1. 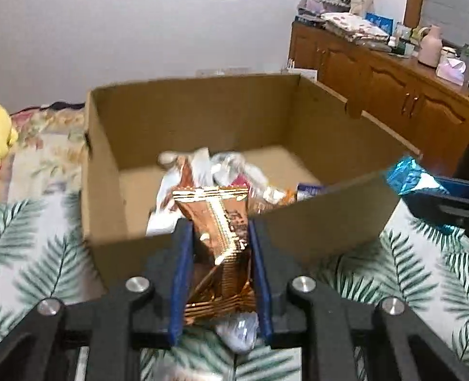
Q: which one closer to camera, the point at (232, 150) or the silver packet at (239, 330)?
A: silver packet at (239, 330)
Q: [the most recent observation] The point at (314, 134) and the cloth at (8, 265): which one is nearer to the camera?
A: cloth at (8, 265)
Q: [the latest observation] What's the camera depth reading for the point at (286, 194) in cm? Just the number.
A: 36.8
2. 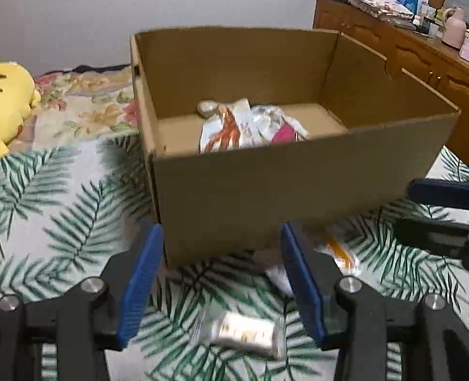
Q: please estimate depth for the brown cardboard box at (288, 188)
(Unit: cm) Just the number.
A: 20.5
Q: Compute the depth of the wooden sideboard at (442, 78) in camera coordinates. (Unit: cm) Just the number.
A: 115.1
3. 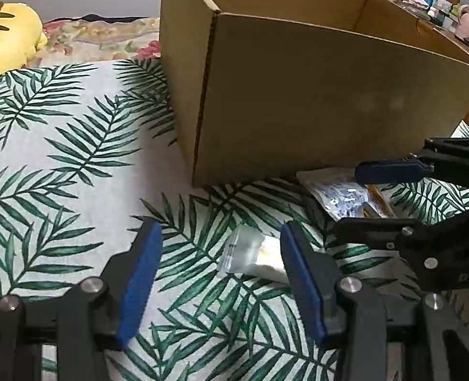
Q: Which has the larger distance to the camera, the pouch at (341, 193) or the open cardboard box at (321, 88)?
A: pouch
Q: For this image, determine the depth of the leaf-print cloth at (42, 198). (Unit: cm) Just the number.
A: 17.3
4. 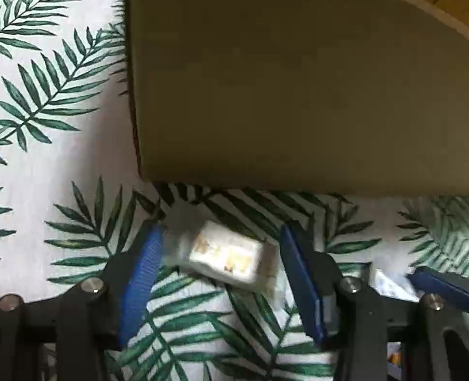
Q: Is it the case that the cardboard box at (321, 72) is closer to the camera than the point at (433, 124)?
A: yes
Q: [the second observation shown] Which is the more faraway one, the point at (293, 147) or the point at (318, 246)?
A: point at (318, 246)
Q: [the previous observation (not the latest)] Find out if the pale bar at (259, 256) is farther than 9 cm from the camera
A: yes
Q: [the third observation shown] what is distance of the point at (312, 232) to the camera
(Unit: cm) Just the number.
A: 20.2
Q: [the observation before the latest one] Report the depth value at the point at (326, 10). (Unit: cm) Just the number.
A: 35.0
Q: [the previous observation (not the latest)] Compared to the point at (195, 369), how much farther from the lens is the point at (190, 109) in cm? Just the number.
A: 4.5
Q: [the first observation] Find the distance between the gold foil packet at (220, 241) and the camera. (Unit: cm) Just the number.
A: 11.8
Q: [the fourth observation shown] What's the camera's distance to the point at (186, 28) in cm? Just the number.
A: 6.1
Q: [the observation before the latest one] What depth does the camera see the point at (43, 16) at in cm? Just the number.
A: 136.4
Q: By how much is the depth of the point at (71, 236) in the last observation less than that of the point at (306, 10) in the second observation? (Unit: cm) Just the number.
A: 180.8
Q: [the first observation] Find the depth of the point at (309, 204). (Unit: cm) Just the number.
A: 20.7
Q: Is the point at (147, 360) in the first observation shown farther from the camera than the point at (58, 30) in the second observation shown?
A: no
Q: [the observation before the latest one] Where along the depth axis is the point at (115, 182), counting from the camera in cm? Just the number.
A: 19.6
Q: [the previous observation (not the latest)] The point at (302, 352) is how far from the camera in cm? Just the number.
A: 14.7
